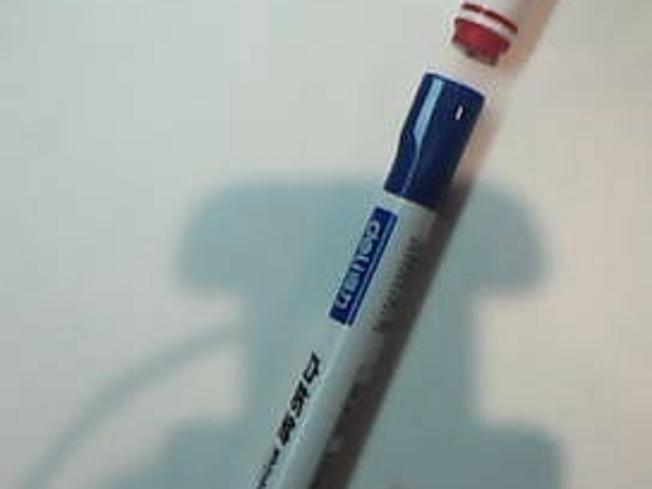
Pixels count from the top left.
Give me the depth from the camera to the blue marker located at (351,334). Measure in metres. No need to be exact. 0.25 m.
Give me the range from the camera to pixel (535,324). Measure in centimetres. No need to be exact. 26 cm.
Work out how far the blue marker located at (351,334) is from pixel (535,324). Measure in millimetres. 44 mm.
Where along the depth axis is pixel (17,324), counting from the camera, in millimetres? 282 mm.
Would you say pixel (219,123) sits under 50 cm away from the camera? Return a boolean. True
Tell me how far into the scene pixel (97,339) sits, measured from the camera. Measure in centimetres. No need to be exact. 28 cm.
